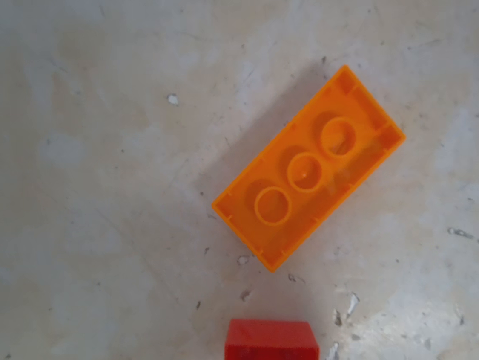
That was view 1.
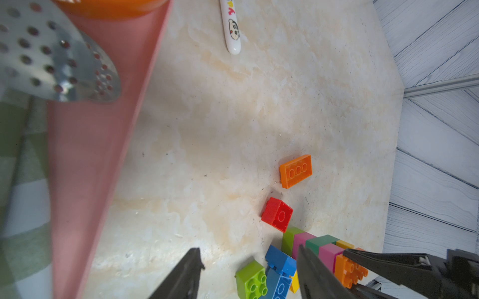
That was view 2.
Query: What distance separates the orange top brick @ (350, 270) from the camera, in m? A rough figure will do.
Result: 0.19m
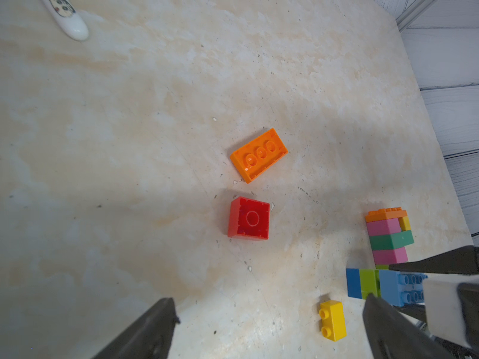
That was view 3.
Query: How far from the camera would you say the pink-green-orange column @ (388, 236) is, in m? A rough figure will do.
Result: 0.24m
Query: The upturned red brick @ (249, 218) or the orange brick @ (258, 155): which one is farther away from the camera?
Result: The orange brick
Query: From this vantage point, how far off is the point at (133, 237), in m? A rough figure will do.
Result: 0.15m
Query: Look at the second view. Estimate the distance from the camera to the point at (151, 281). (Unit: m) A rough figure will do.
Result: 0.15m
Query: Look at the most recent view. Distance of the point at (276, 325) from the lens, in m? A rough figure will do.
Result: 0.18m
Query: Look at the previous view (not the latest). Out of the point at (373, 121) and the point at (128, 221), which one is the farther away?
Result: The point at (373, 121)
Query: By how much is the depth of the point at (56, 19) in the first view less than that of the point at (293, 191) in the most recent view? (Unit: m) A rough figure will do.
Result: 0.11m
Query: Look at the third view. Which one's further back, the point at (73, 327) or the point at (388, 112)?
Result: The point at (388, 112)
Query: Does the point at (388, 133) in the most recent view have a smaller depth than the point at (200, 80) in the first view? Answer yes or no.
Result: No
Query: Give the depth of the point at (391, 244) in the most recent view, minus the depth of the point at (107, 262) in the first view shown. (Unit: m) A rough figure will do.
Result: 0.13m
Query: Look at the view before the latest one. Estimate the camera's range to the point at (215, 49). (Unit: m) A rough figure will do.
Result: 0.17m
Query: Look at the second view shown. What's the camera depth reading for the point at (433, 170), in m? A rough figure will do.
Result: 0.60m
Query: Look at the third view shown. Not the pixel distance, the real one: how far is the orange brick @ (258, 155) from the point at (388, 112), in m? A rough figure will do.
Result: 0.37m
